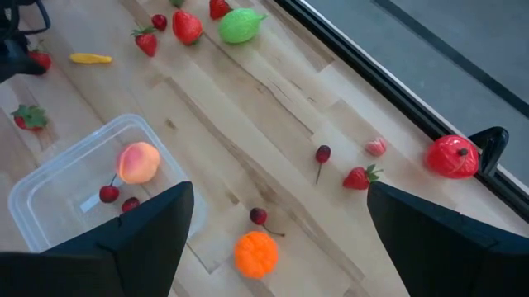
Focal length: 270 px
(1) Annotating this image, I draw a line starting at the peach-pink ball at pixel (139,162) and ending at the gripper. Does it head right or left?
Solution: right
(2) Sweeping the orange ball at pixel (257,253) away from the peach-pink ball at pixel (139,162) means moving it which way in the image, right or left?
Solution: right
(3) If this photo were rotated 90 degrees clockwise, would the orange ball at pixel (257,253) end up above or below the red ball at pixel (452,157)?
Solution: above
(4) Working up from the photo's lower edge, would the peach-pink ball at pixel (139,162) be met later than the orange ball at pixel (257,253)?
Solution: yes
